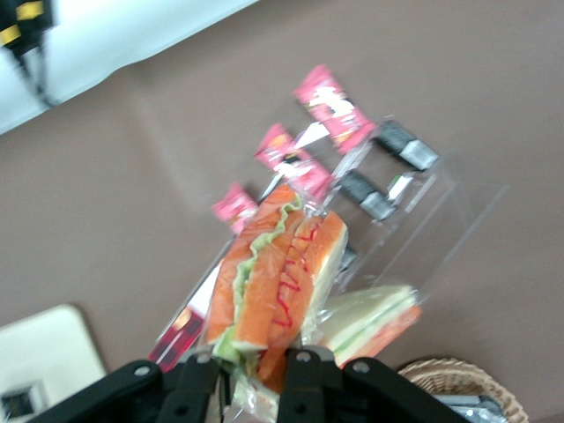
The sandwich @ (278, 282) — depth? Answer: Approximately 5.1 inches.
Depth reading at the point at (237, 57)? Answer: Approximately 21.6 inches.
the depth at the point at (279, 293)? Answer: Approximately 5.0 inches.
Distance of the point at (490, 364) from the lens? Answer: Approximately 21.5 inches.
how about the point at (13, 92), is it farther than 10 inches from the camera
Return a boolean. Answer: True
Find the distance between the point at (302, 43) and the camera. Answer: Approximately 21.0 inches.
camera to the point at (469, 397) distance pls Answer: Approximately 19.9 inches.
